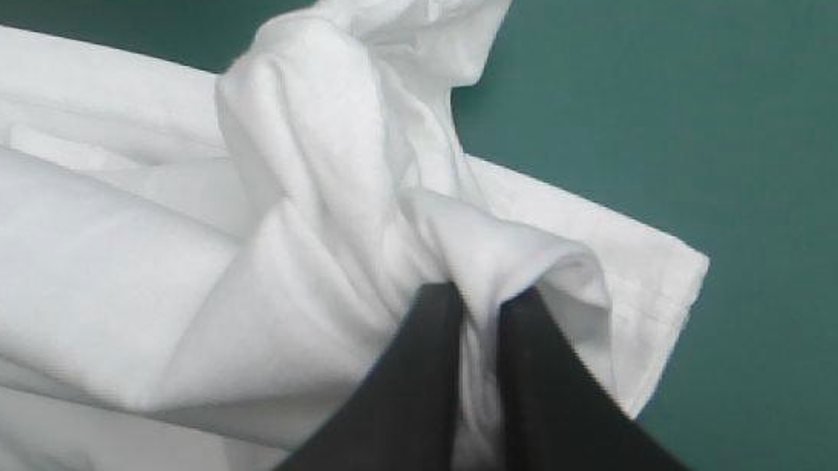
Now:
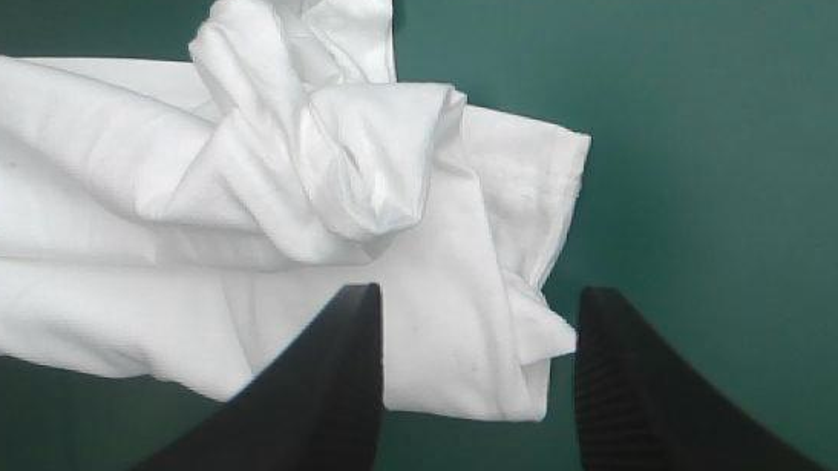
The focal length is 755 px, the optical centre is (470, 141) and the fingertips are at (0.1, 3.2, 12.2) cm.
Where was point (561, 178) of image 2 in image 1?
[673, 304]
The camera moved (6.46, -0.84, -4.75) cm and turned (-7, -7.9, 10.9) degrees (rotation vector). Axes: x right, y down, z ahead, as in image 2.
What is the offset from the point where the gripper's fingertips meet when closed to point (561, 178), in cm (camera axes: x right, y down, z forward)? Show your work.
In image 1: (673, 304)
Lens distortion: small
With the camera's turn undone = (673, 304) rotated by (7, 7.9, -10.9) degrees = (805, 163)
Shift in x = 805 - 561 = 244 px
Pixels from centre = 805 - 470 = 335 px
Depth = (focal length * move right - pixels from centre * move ahead) / shift = (755 * 6.46 - 335 * (-4.75)) / 244 = (4877.3 - (-1591.25)) / 244 = 6468.55 / 244 = 26.5 cm
Right of the camera = (x - centre x) * depth / focal length = (561 - 470) * 26.5 / 755 = 3.2 cm
Down from the camera = (y - centre y) * depth / focal length = (178 - 141) * 26.5 / 755 = 1.3 cm
Offset = (right, down, depth) - fingertips = (3.2, 1.3, 26.5) - (0.1, 3.2, 12.2) = (3.1, -1.9, 14.3) cm
Is that point where the fingertips would close? no
